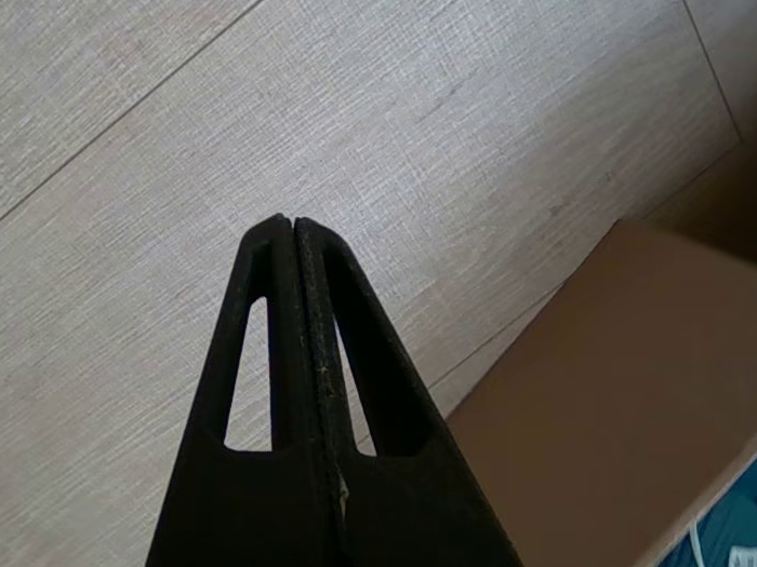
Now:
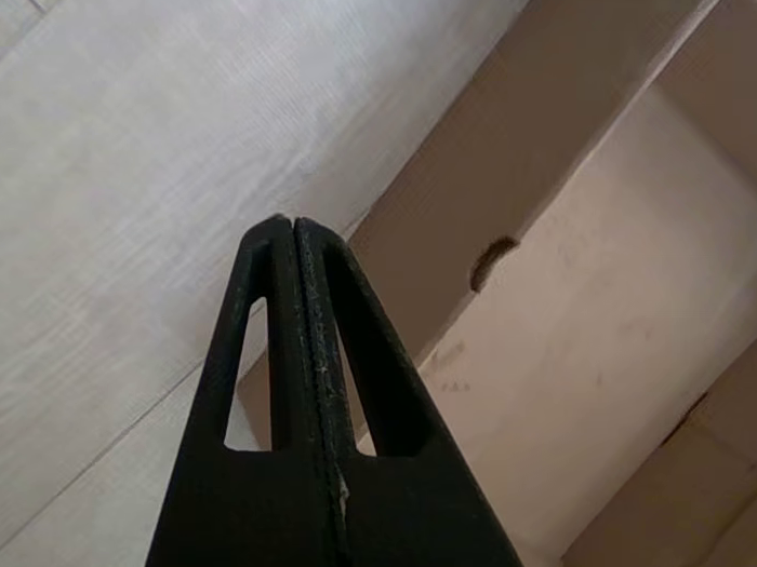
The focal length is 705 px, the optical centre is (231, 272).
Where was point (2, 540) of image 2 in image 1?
out of view
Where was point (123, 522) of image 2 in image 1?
out of view
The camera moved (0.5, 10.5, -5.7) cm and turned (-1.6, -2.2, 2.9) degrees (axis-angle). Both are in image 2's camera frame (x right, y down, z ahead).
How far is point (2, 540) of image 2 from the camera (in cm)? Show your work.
Match in image 1: out of view, so can't triangulate
Depth ≈ 44.4 cm
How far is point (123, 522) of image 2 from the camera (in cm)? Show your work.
Match in image 1: out of view, so can't triangulate
Depth ≈ 45.4 cm
